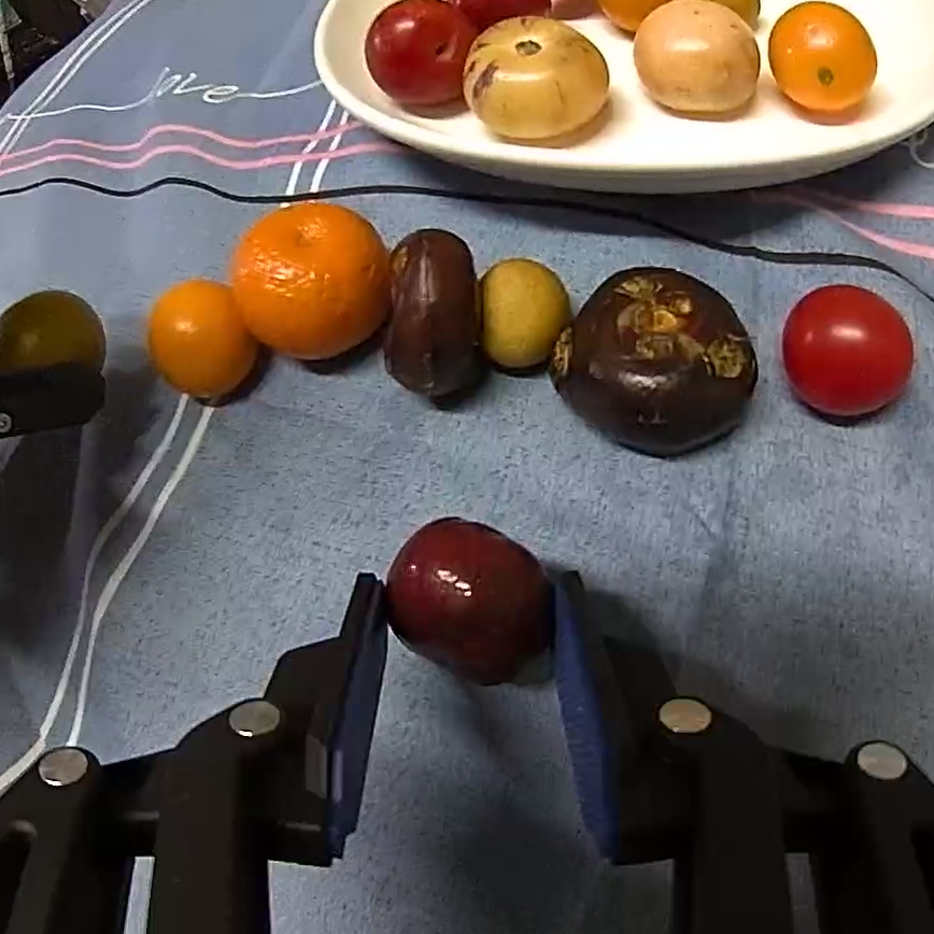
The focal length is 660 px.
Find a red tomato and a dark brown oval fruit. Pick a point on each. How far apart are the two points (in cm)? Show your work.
Red tomato: pixel (848, 356), depth ~ 12.6 cm
Dark brown oval fruit: pixel (656, 361), depth ~ 13.9 cm
Offset in the image plane ~ 4.2 cm
Depth offset = 13.9 - 12.6 = 1.3 cm
Distance = sqrt(offset in the image plane**2 + depth offset**2) = sqrt(4.2**2 + 1.3**2) = 4.4 cm
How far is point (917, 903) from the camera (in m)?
0.041
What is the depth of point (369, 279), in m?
0.171
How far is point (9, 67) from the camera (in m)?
1.133
